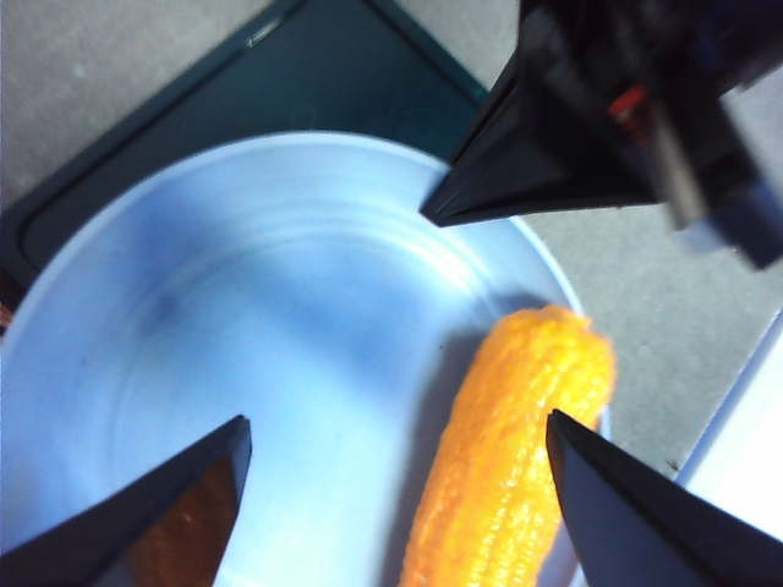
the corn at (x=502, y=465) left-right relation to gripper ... right
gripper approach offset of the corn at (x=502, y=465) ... 6 centimetres
